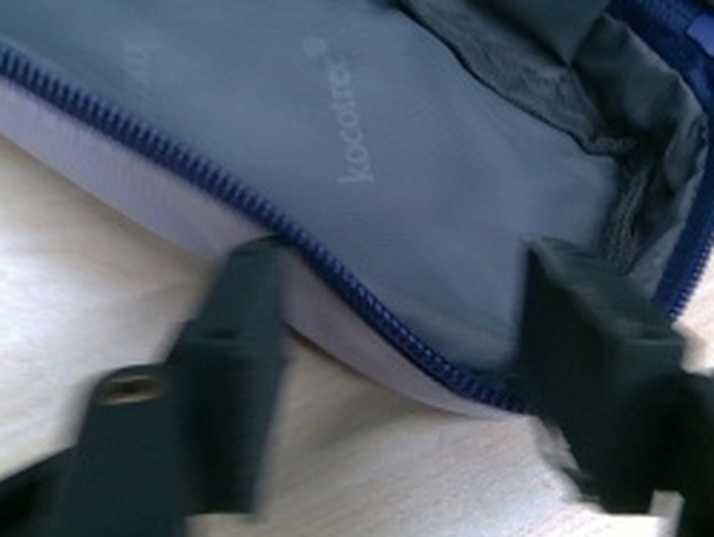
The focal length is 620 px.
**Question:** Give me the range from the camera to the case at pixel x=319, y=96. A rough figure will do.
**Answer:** Close to 7 inches.

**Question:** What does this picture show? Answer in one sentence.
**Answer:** It shows a close view of an open zippered pouch on a light surface, with a robot gripper's dark fingers in front of it.

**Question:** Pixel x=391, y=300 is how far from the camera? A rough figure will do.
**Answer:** It's 5 inches away.

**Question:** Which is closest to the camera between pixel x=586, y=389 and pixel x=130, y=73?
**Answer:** Closer: pixel x=586, y=389

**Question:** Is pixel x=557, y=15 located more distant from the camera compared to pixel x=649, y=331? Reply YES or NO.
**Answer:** YES

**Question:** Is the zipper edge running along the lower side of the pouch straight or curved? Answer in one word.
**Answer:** Curved

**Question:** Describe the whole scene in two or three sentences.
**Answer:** An unzipped fabric pouch with a grey lining and a dark blue zipper lies on a pale, wood-like surface. Two dark gripper fingers reach in from the bottom of the view, one on the left and one on the right. The image is somewhat blurry, and faint lettering can be seen on the lining.

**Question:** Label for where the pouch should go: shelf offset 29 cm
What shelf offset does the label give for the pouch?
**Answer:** 29 cm

